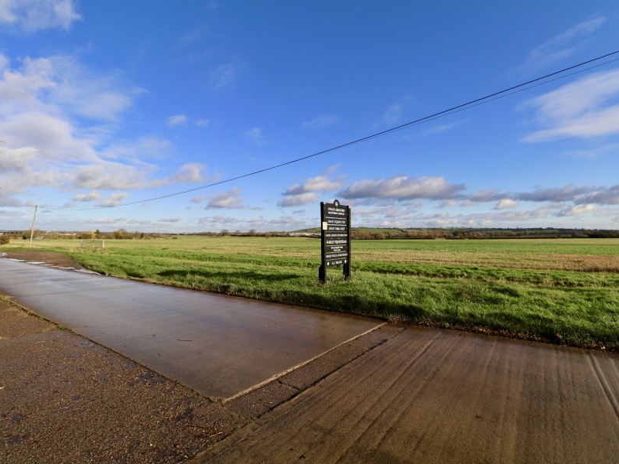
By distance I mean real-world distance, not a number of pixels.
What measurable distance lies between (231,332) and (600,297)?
26.2 ft

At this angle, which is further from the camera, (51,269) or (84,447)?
(51,269)

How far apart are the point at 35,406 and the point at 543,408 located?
4.60m

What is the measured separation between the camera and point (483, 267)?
17785 mm

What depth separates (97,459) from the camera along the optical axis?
2272mm

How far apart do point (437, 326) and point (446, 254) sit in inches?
1055

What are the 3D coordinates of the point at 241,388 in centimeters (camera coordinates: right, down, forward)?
(-70, 161, 335)

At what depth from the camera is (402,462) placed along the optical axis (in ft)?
7.30

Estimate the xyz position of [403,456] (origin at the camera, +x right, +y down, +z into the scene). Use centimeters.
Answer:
(66, 158, 228)

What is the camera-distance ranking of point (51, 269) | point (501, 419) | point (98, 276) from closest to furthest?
point (501, 419), point (98, 276), point (51, 269)

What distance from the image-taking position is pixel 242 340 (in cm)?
490

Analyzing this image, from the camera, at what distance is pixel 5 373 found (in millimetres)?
3718

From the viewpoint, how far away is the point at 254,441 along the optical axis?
2.47m

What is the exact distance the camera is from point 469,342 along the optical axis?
473 centimetres

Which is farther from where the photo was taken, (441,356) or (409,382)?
(441,356)

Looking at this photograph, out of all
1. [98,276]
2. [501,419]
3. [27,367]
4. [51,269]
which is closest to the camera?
[501,419]

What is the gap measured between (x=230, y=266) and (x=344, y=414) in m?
12.8

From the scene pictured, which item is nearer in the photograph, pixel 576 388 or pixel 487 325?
pixel 576 388

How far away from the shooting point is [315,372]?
3.74m

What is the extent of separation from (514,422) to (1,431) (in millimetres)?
4136

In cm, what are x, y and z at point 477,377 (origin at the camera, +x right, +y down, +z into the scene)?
(185, 160, 355)

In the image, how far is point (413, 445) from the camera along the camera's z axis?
240 centimetres

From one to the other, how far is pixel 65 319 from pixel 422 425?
6493mm
